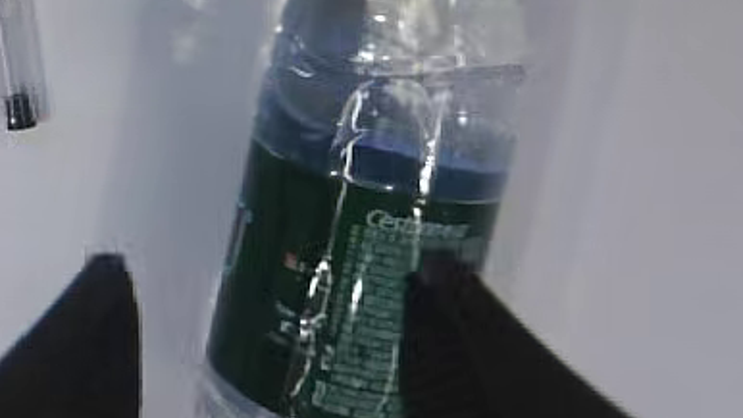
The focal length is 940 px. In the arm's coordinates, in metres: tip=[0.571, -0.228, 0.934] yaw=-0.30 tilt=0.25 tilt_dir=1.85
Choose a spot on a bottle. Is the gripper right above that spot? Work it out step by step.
Bottle: pixel (382, 131)
Going straight down, the gripper lands at: (309, 118)
Gap right in the picture ≈ 0.015 m
Gap up in the picture ≈ -0.002 m
Picture right, in the arm's axes = (cos(yaw), sin(yaw)) = (cos(-0.30), sin(-0.30)) = (0.955, -0.296)
Picture up, in the arm's axes = (-sin(yaw), cos(yaw)) = (0.296, 0.955)
Move = gap right × picture right + gap up × picture up = 0.015 × (0.955, -0.296) + (-0.002) × (0.296, 0.955) = (0.014, -0.006) m
Goal = tip + move = (0.571, -0.228) + (0.014, -0.006) = (0.585, -0.234) m
Length of the move = √(0.014² + (-0.006)²) = 0.015 m
Lined up (within 0.02 m)? 0.015 < 0.02, so yes
